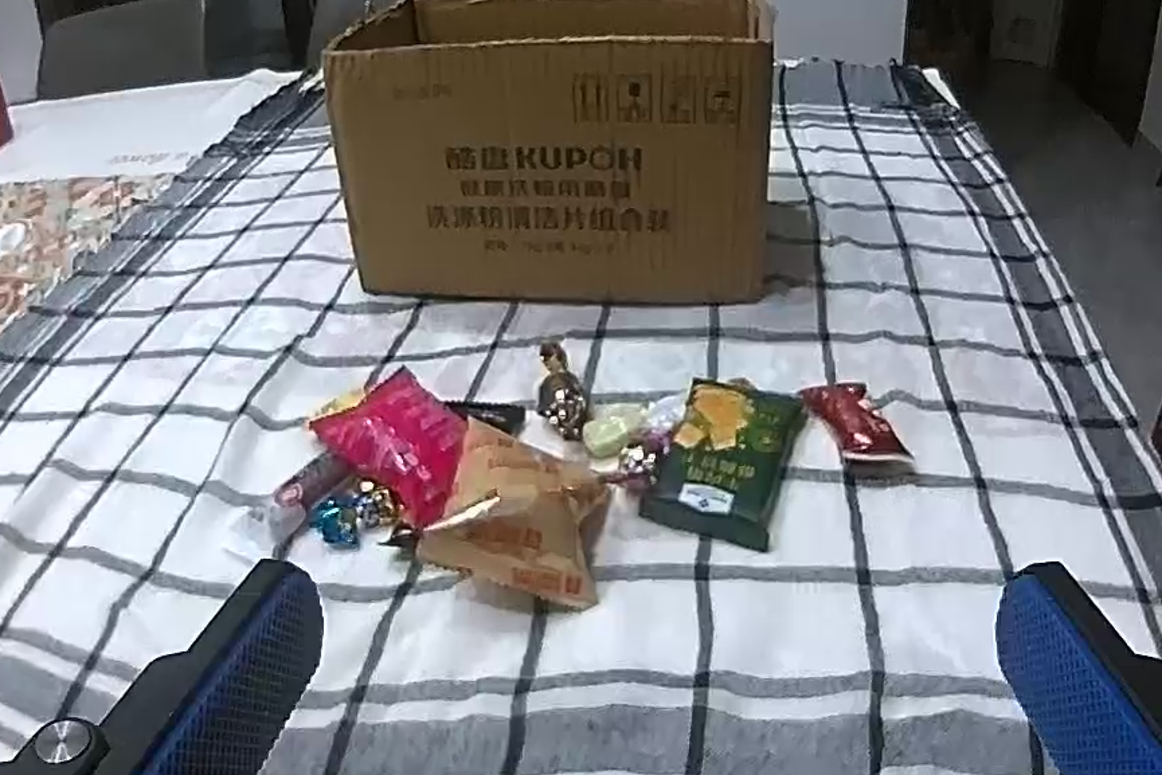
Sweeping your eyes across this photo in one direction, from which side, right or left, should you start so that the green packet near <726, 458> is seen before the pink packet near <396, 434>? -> right
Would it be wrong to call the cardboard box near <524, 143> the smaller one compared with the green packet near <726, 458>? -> yes
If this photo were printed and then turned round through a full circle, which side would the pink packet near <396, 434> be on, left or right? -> left
